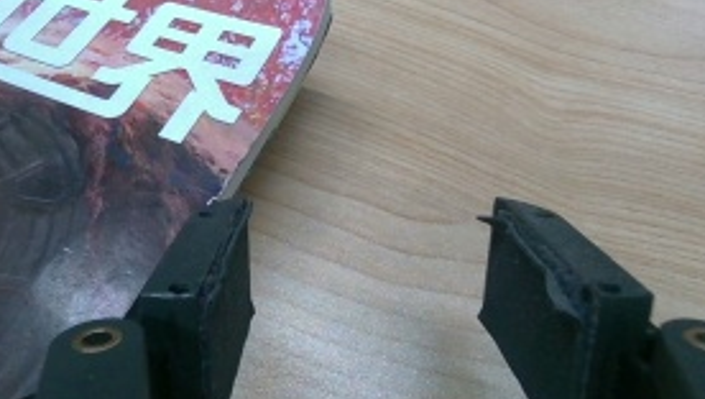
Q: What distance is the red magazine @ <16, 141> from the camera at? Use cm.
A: 12.5 cm
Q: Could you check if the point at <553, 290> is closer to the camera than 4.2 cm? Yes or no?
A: No
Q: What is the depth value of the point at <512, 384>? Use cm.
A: 12.5 cm
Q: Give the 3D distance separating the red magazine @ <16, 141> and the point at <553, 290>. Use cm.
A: 11.9 cm
